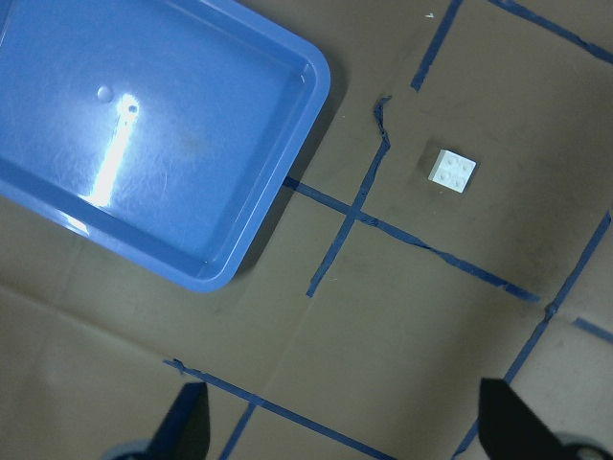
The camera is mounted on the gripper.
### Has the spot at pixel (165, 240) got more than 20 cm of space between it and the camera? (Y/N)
Y

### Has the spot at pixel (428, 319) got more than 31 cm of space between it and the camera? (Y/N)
Y

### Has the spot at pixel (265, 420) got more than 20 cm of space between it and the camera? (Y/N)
Y

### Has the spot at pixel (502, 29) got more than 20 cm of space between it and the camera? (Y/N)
Y

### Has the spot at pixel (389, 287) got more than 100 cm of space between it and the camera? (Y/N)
N

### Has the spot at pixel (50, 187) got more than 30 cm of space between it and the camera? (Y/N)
Y

